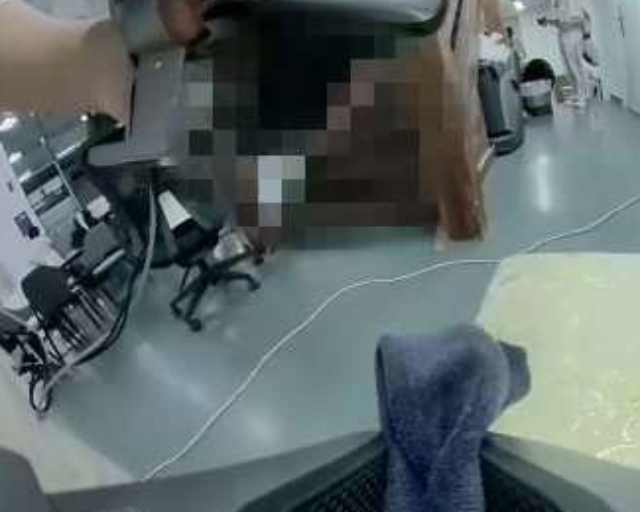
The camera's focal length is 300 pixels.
deeper of the point at (x=520, y=164) and the point at (x=534, y=428): the point at (x=520, y=164)
deeper of the point at (x=568, y=205) and the point at (x=633, y=432): the point at (x=568, y=205)
deeper of the point at (x=530, y=424) and the point at (x=473, y=162): the point at (x=473, y=162)
